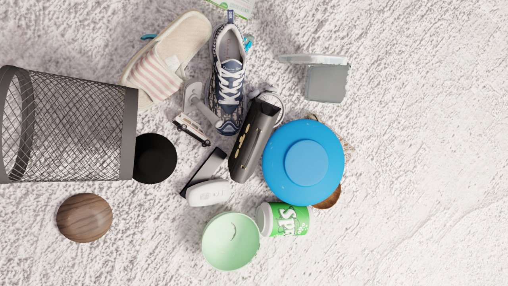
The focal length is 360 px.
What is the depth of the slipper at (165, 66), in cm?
79.6
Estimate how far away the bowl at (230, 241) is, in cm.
91.7
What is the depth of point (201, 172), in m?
0.900
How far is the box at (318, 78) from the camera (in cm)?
85.2
